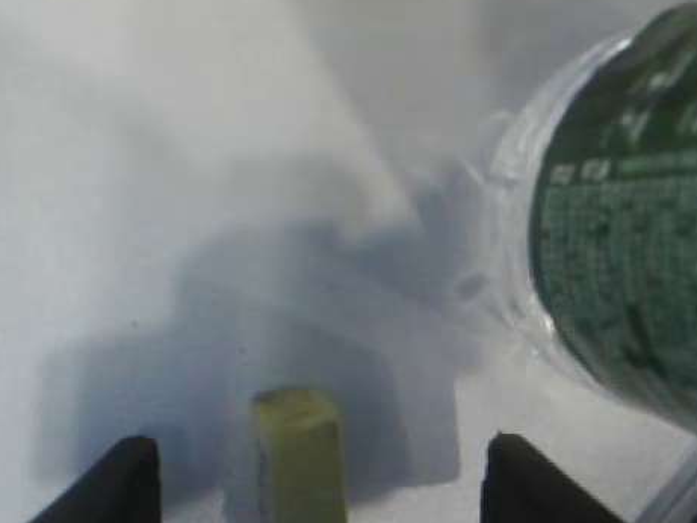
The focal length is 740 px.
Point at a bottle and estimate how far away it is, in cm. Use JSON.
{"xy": [638, 182], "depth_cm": 7.6}
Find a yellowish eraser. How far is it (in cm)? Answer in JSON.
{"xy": [300, 422], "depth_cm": 11.0}
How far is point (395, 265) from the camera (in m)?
0.129
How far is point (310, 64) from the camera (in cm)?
12.4
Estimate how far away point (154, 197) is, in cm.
12.3
